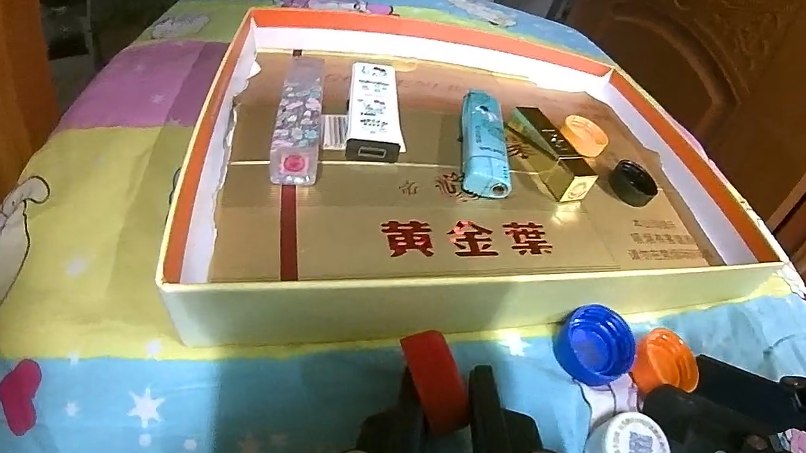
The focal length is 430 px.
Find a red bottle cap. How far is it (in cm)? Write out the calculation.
Position in the image: (435, 387)
Opposite edges: (420, 333), (456, 430)
Apparent size = sqrt((456 - 420)^2 + (430 - 333)^2) = 103 px
Physical size: about 2.7 cm
Distance from the camera = focal length * physical size / apparent size = 430 * 2.7 / 103 = 11.3 cm
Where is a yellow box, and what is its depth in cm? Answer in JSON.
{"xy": [456, 311], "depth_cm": 13.2}
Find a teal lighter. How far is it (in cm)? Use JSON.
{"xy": [485, 144], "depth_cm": 20.1}
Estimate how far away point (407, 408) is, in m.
0.099
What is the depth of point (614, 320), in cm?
15.6
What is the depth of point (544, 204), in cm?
20.9
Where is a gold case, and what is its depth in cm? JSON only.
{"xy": [557, 161], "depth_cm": 20.9}
